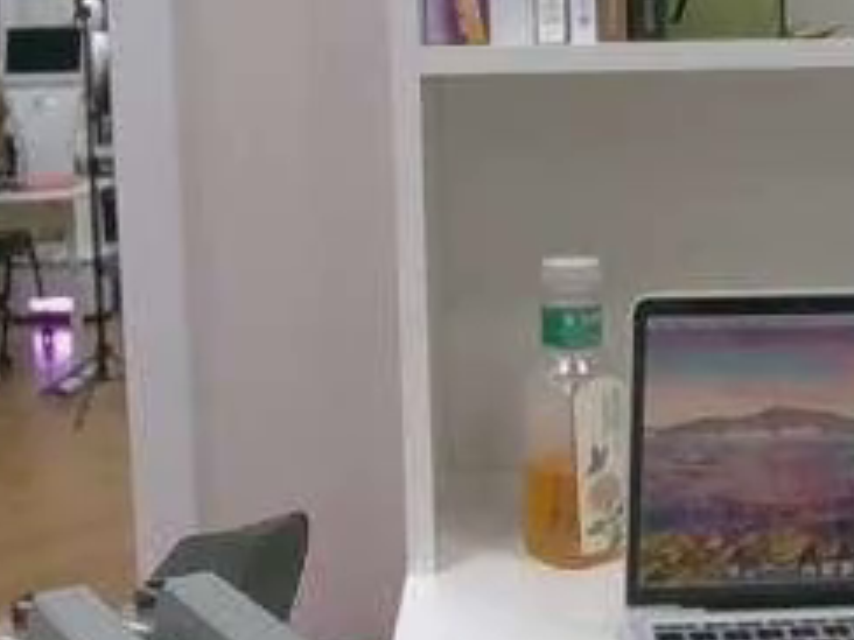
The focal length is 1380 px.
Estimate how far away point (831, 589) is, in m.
0.805
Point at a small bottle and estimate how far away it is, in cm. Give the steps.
Location: (579, 403)
Opposite edges: (575, 257), (575, 564)
Apparent span = 564 - 257 = 307 px
Actual span ~ 20.3 cm
Depth = focal length * actual span / apparent span = 1380 * 20.3 / 307 = 91.3 cm
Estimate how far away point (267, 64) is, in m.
1.113
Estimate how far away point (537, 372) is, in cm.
91.8
